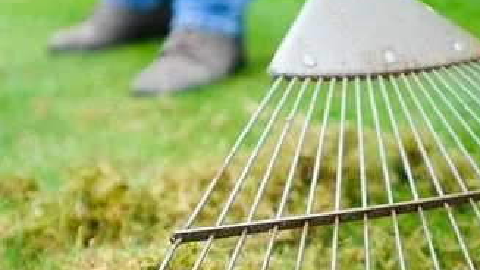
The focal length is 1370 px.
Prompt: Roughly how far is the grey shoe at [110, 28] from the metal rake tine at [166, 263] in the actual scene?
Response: 1.41m

